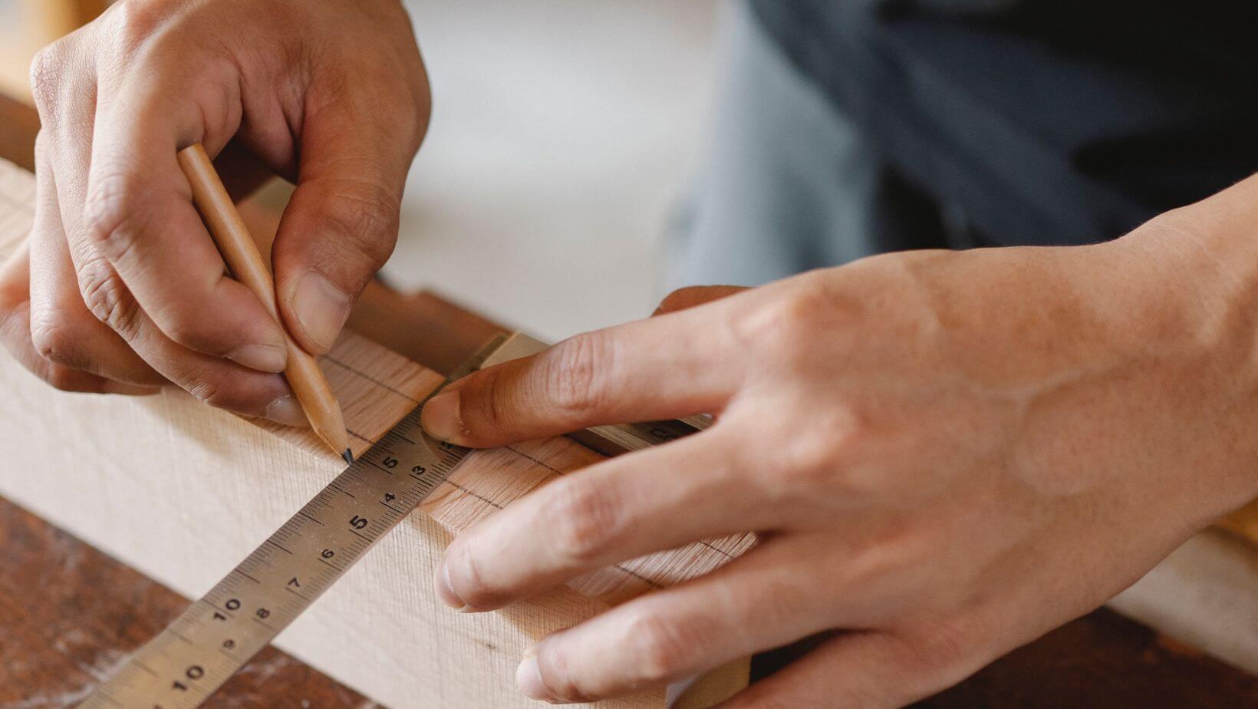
the pencil held in hand near <265, 290> depth estimate (centimetres)	31.2
